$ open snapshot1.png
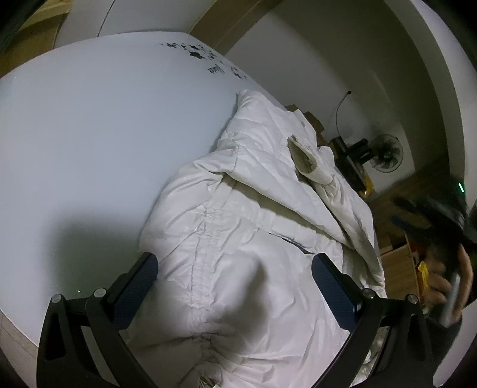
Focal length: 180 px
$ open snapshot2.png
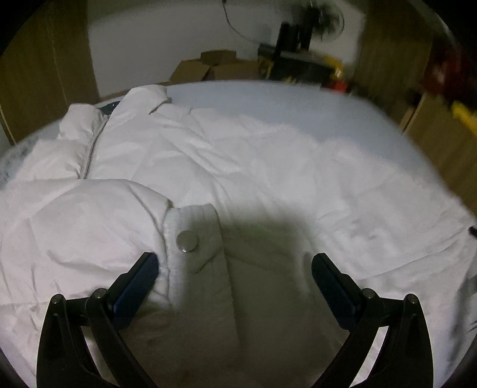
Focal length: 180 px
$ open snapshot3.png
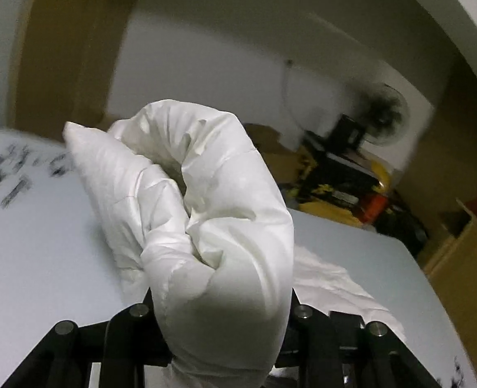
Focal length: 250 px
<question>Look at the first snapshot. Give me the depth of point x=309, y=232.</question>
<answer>251 mm.</answer>
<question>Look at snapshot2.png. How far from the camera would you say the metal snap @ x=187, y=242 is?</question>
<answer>115 mm.</answer>
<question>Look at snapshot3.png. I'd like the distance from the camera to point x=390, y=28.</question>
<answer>1561 mm.</answer>
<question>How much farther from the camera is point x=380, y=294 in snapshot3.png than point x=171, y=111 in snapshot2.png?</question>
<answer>294 mm.</answer>
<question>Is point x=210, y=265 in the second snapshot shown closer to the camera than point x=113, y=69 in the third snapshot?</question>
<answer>Yep.</answer>
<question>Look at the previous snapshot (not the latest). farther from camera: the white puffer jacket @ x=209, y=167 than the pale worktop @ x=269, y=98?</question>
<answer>Nope.</answer>
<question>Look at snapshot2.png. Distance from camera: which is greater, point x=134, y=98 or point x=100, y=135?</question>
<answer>Point x=134, y=98.</answer>
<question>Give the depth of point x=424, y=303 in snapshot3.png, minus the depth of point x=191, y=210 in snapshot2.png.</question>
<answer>433 mm.</answer>
